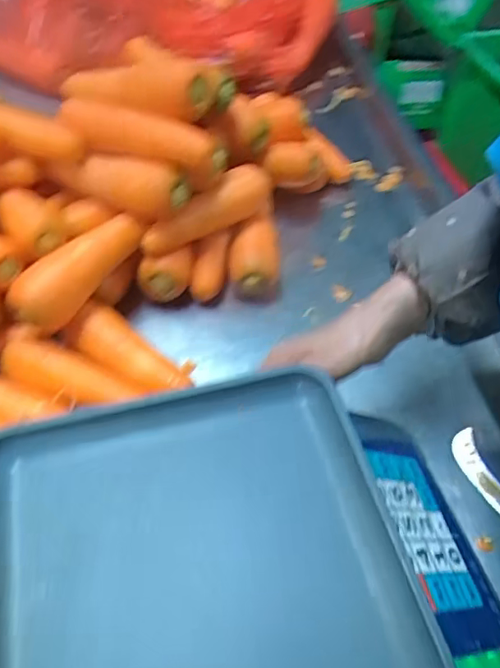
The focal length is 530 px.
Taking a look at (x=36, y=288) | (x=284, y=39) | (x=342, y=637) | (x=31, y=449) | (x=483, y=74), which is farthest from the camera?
(x=483, y=74)

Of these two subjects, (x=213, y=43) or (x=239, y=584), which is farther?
(x=213, y=43)

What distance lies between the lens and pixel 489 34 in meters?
1.306

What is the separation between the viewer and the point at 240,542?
0.317m

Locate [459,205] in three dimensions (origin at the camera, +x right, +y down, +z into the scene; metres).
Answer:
(0.147, -0.090, 0.392)

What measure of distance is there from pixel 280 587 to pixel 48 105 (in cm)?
78.8

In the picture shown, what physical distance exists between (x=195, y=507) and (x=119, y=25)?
0.709 metres

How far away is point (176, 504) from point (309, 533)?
0.082 m

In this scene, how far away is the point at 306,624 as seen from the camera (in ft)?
0.986

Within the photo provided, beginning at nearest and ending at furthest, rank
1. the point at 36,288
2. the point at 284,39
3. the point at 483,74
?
the point at 36,288, the point at 284,39, the point at 483,74

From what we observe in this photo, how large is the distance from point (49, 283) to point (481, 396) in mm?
432

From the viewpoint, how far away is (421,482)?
0.414 meters

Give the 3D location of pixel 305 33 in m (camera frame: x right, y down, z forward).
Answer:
(0.081, -0.450, 0.825)

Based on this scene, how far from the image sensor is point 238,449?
0.340m

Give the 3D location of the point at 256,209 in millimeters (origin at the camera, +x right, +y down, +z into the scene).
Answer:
(6, -134, 585)

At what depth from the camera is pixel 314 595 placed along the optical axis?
1.007 ft

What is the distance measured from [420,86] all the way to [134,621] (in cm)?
146.3

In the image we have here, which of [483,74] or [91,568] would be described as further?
[483,74]

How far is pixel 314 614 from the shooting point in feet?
0.993

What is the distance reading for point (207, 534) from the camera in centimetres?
31.8

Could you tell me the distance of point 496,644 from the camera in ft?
1.144

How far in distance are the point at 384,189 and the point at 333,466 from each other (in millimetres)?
465

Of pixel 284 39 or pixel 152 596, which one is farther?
pixel 284 39
